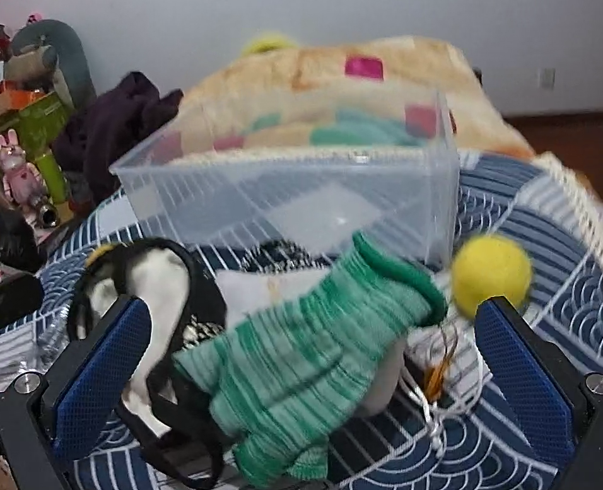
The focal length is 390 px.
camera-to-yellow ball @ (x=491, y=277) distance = 19.0 centimetres
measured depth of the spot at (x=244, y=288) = 20.3 centimetres
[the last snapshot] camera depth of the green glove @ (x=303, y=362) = 14.6 centimetres
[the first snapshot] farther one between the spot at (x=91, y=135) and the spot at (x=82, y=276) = the spot at (x=91, y=135)
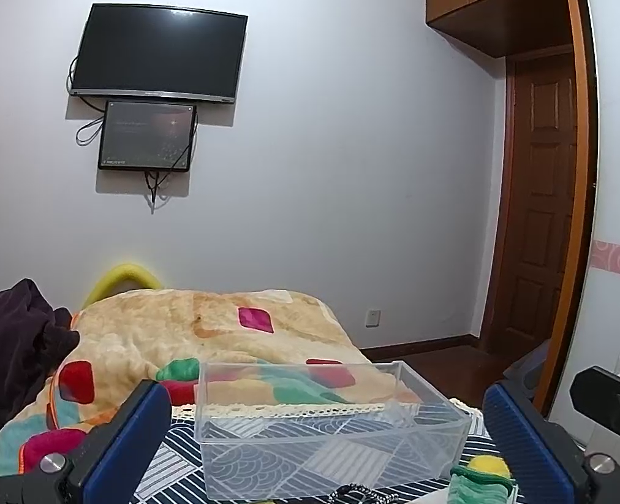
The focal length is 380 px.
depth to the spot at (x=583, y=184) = 108.3 centimetres
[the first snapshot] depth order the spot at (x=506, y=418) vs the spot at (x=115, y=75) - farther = the spot at (x=115, y=75)
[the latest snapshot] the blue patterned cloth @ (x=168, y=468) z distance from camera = 29.9 centimetres
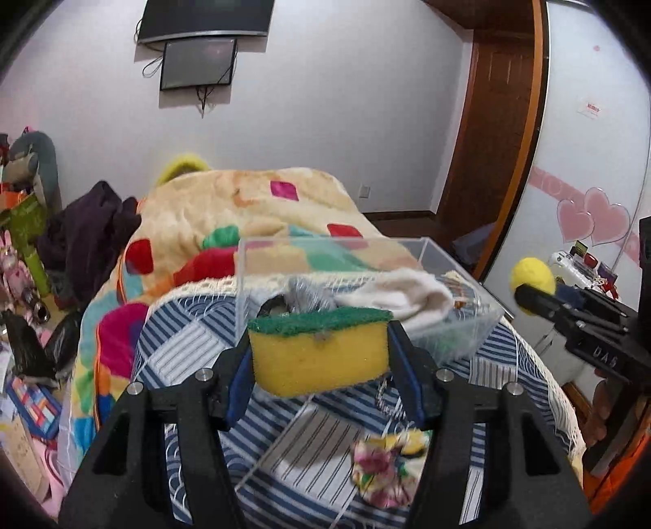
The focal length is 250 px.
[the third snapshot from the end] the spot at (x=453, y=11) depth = 130.0 centimetres
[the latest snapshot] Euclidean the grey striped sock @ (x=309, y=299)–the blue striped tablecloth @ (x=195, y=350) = 12.5 centimetres
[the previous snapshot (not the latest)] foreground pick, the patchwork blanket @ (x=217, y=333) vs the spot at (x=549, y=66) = the patchwork blanket @ (x=217, y=333)
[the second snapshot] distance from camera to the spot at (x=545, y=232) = 185.4 centimetres
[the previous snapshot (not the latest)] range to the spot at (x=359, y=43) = 174.4 centimetres
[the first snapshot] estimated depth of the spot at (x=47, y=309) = 26.9 centimetres
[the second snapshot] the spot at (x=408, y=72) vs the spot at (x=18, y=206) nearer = the spot at (x=18, y=206)
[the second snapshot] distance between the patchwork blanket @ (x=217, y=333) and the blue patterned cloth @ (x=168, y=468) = 49.6 centimetres
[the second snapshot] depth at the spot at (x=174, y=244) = 156.8 centimetres
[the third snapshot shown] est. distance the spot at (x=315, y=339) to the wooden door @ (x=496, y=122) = 218.3 centimetres
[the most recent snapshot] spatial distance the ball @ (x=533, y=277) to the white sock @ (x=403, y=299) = 12.3 centimetres
